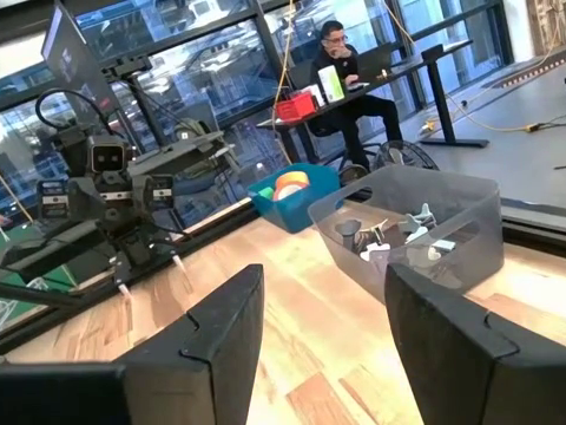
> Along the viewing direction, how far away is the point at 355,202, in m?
0.516 meters
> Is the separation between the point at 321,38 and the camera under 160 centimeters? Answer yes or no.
no
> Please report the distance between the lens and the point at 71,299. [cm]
69.4 centimeters
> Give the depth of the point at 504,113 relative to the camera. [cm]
350.2 centimeters
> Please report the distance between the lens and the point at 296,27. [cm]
387.7 centimeters
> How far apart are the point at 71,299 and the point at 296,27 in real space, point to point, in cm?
380.5 centimeters
